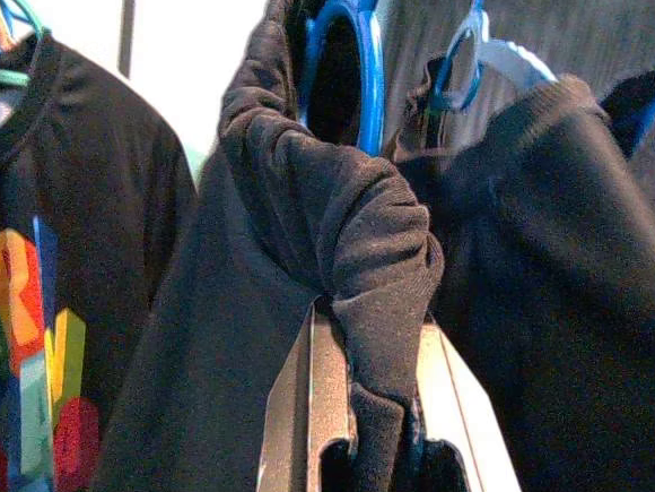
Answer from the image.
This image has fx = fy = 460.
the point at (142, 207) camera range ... 44.4cm.
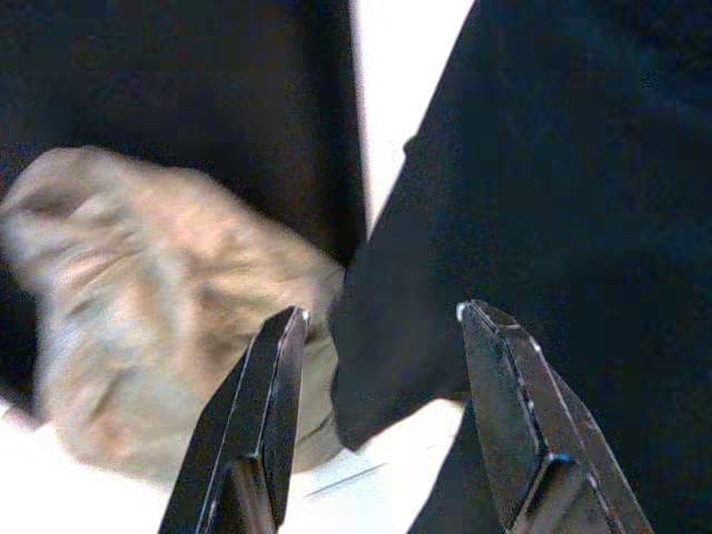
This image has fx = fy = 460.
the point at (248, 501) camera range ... 6.9cm.
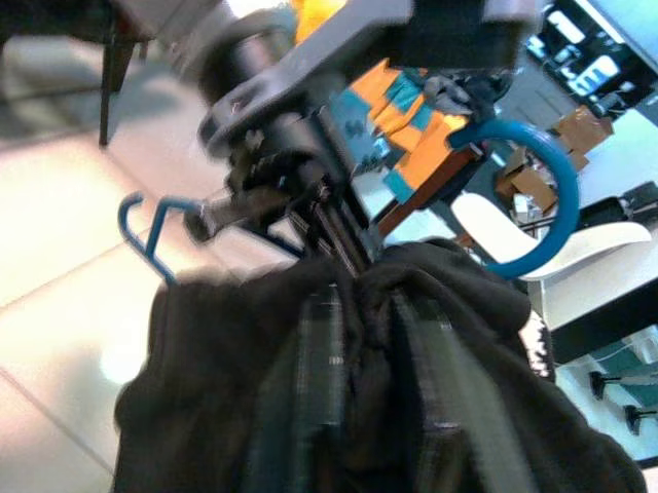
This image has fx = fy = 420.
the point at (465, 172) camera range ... 99.4cm.
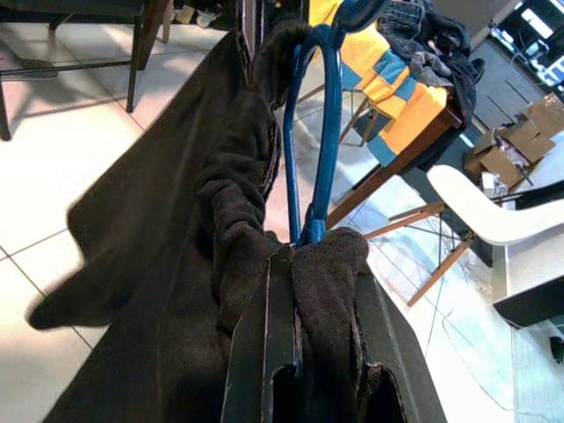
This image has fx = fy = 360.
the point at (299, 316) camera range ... 7.0cm.
